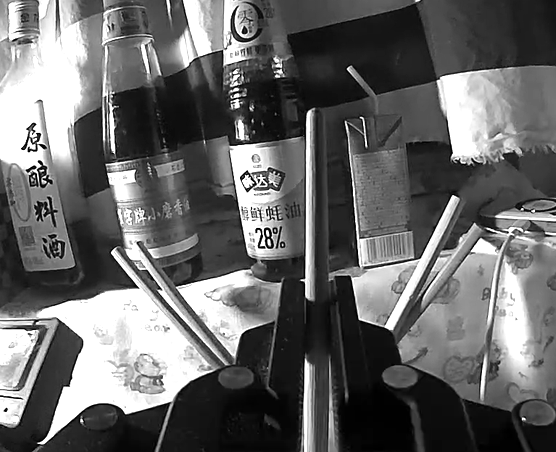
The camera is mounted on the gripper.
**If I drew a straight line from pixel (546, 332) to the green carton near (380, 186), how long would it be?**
About 18.0 cm

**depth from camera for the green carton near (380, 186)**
About 30.7 cm

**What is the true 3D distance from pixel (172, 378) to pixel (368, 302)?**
About 16.4 cm

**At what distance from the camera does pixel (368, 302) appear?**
About 30.5 cm

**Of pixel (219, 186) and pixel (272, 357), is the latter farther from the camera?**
Nope

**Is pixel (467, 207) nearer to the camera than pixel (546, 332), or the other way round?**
Pixel (546, 332)

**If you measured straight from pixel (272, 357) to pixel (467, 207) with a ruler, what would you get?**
About 33.2 cm

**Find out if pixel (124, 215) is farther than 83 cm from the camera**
Nope

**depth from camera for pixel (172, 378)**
About 33.3 cm

